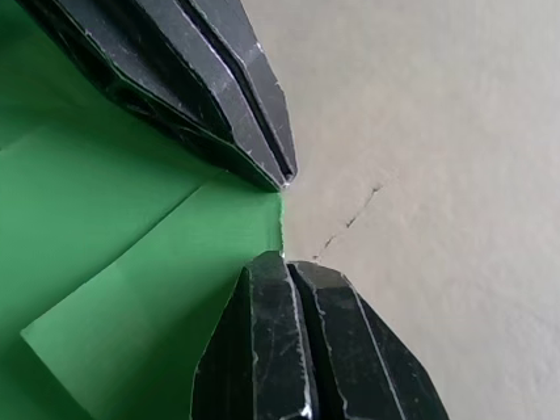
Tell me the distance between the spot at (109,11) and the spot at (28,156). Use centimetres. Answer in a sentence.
The 3D distance between the spot at (109,11) and the spot at (28,156) comes to 3.6 cm.
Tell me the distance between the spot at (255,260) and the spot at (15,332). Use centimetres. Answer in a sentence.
The 3D distance between the spot at (255,260) and the spot at (15,332) comes to 4.5 cm.
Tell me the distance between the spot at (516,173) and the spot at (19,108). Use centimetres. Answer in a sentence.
The 3D distance between the spot at (516,173) and the spot at (19,108) comes to 11.5 cm.
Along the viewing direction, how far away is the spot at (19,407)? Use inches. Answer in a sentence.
The camera sees the spot at (19,407) at a depth of 3.3 in.
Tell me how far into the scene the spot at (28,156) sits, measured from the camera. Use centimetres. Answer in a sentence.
From where the picture was taken, the spot at (28,156) is about 10.3 cm away.
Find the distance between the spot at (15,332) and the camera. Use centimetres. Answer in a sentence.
Looking through the camera, the spot at (15,332) is about 8.9 cm away.
